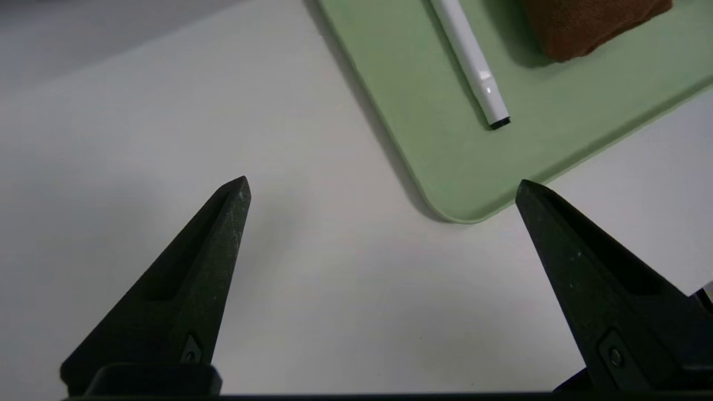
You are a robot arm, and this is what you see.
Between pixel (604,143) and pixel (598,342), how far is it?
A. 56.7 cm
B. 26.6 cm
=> B
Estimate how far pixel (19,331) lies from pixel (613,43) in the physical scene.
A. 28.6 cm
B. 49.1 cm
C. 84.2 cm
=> B
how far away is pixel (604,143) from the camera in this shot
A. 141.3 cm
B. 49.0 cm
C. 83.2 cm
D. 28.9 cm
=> D
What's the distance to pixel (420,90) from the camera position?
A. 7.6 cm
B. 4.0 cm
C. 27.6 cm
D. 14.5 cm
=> C
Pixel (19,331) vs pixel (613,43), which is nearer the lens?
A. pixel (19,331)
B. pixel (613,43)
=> A
